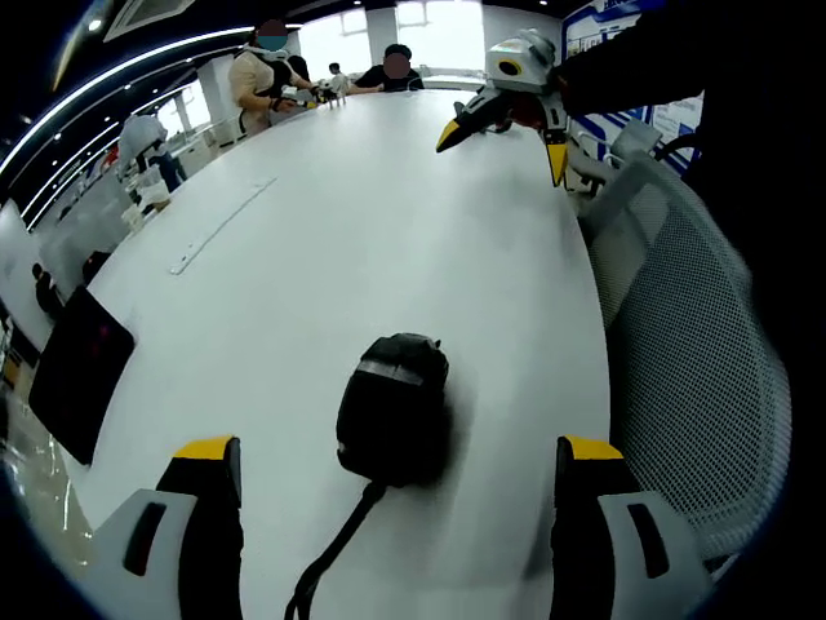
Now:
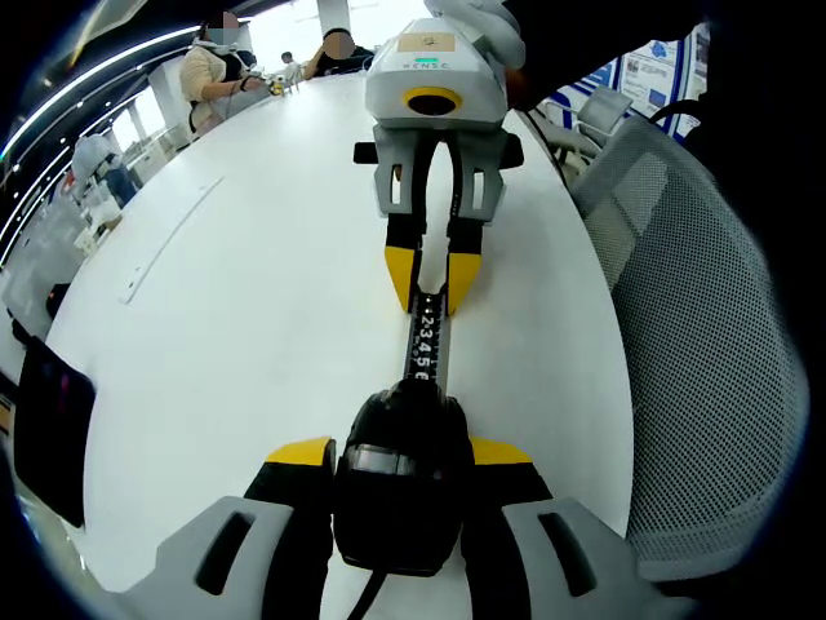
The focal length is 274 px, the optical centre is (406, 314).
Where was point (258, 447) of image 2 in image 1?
[290, 387]
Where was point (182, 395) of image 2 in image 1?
[228, 345]
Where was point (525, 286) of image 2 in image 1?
[524, 289]
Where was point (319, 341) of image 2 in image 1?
[353, 312]
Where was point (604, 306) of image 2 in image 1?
[593, 313]
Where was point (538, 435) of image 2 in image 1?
[519, 405]
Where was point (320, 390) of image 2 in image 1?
[349, 348]
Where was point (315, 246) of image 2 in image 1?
[358, 242]
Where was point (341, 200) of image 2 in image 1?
[382, 209]
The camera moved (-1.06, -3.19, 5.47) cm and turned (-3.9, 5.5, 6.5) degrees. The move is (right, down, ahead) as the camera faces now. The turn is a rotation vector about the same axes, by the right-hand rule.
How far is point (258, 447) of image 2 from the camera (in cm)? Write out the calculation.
Match in image 1: (290, 387)
Lens distortion: too large to triangulate
Depth by eye ~ 15.3 cm
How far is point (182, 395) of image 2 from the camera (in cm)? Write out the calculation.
Match in image 1: (228, 345)
Lens distortion: too large to triangulate
Depth by eye ~ 17.0 cm
